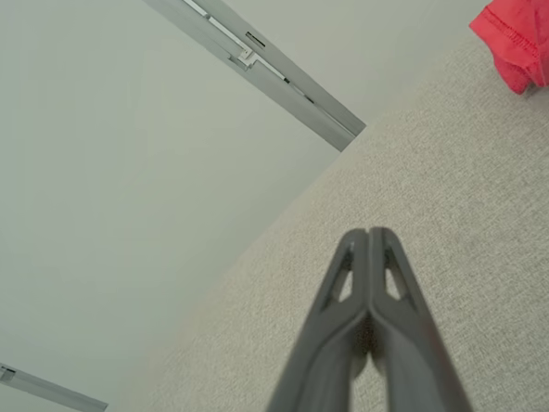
camera proximity the spot at pixel (153, 27) vs the spot at pixel (538, 407) ... The spot at pixel (538, 407)
camera proximity the spot at pixel (414, 113) vs the spot at pixel (52, 140) ... The spot at pixel (414, 113)
camera proximity the spot at pixel (296, 248) vs the spot at pixel (350, 137) ... The spot at pixel (296, 248)
true distance the spot at pixel (153, 27) to the spot at pixel (538, 407) ... 30.0 in
the spot at pixel (242, 278) depth value ... 20.7 in
point-to-point distance the spot at pixel (52, 140)–the spot at pixel (296, 248) ... 24.9 in
